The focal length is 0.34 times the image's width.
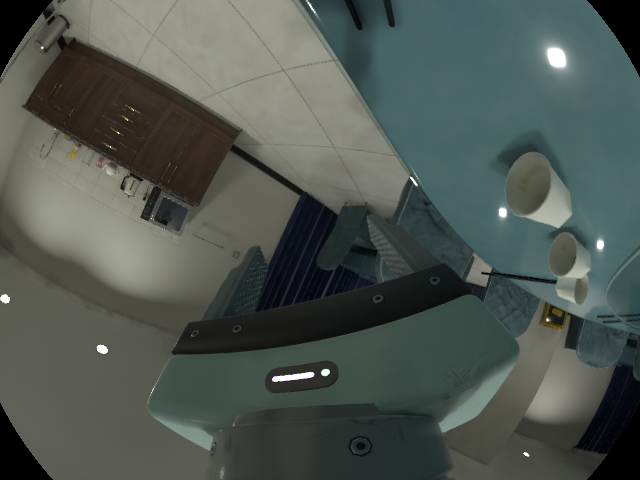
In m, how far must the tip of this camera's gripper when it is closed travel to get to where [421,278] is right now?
0.12

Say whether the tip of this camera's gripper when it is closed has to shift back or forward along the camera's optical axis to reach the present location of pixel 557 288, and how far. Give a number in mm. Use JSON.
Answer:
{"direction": "forward", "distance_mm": 66}

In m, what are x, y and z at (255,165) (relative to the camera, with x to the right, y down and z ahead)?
(-0.845, -0.976, 2.638)

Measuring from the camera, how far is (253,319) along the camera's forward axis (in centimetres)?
7.3

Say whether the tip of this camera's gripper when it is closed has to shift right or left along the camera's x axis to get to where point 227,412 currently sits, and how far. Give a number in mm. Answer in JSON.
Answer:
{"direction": "left", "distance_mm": 19}

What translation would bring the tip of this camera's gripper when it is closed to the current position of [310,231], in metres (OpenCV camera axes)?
(-0.138, -0.129, 3.042)

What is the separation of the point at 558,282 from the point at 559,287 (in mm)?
14

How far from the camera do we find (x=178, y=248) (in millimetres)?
2224

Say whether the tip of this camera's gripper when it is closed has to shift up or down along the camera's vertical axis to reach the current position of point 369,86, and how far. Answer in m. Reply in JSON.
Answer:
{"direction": "up", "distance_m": 0.154}

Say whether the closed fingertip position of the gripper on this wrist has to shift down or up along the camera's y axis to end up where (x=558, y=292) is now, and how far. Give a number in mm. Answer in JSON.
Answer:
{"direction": "down", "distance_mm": 111}

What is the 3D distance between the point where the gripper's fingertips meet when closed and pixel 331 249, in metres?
2.41

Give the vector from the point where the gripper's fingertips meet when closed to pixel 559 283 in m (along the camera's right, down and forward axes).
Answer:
(0.515, 0.090, 0.063)

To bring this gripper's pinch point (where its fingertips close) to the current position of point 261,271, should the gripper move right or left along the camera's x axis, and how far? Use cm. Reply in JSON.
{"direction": "left", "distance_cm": 4.4}

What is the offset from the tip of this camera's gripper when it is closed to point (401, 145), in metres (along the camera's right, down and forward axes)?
(0.106, -0.121, 0.055)

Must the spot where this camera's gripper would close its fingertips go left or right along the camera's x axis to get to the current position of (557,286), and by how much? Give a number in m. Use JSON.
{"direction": "right", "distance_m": 0.515}

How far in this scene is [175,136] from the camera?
5.052ft

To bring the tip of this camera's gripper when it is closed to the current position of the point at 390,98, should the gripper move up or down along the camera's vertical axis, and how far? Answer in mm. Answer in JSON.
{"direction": "up", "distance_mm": 143}

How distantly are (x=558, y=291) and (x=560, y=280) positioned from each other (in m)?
0.02

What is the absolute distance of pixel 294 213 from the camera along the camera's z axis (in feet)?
9.97
